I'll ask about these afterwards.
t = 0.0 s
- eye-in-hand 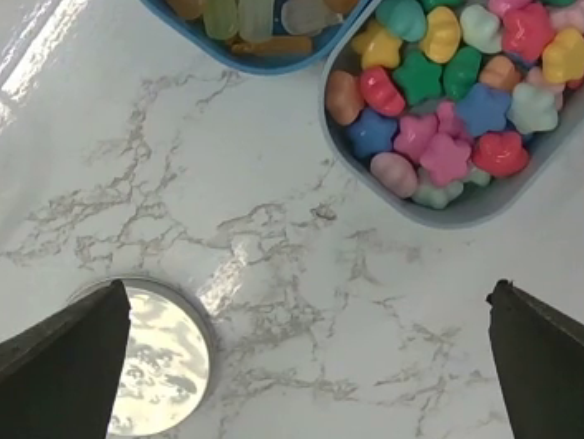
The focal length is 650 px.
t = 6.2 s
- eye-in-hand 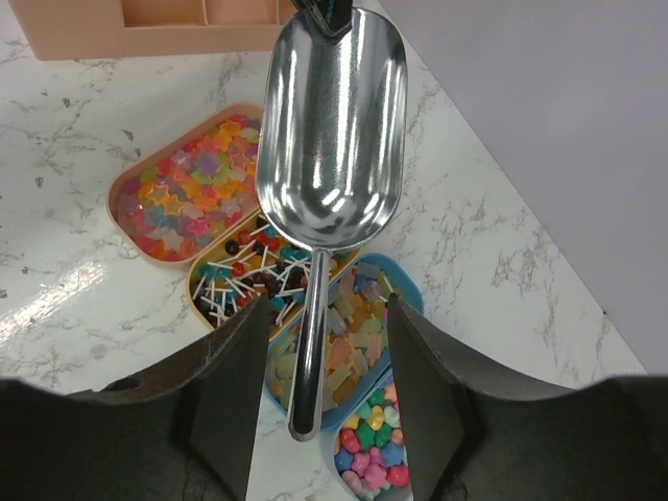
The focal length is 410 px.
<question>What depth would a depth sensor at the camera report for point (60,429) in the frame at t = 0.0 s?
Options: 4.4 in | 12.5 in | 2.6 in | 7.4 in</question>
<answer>4.4 in</answer>
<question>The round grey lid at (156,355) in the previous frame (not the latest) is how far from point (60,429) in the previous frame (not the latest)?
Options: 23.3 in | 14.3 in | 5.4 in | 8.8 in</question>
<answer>8.8 in</answer>
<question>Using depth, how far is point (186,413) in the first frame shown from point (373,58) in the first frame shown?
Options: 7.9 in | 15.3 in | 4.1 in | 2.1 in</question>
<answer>7.9 in</answer>
